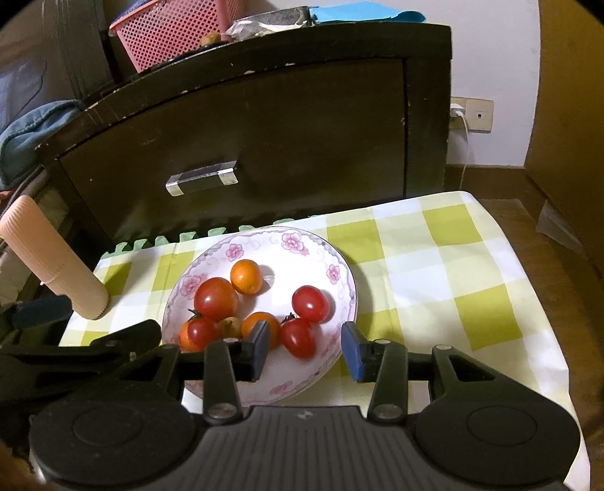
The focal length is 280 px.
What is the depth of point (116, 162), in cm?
28.3
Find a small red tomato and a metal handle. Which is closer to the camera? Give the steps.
Small red tomato: pixel (296, 334), depth ≈ 21.2 cm
Metal handle: pixel (217, 174), depth ≈ 28.0 cm
Depths: 21.2 < 28.0
Closer: small red tomato
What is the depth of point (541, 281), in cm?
50.7
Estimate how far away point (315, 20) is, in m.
0.266
